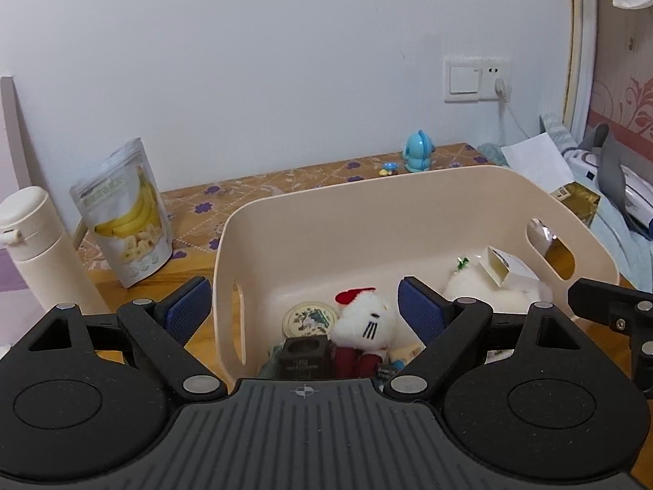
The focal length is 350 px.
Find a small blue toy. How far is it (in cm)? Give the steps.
Location: (419, 146)
Edge pixels: (403, 148), (431, 155)
Apparent size = √((431 − 403)² + (155 − 148)²) = 29 px
Actual size ≈ 4.8 cm
Depth = focal length × actual size / apparent size = 350 × 4.8 / 29 = 57.9 cm
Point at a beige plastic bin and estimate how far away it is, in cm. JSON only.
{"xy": [354, 195], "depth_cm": 32.9}
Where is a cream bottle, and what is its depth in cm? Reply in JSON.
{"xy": [40, 252], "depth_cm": 24.0}
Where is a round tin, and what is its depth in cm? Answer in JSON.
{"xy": [310, 317], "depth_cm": 31.2}
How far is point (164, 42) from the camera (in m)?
0.482
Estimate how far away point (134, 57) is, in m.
0.481
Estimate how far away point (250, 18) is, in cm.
49.2
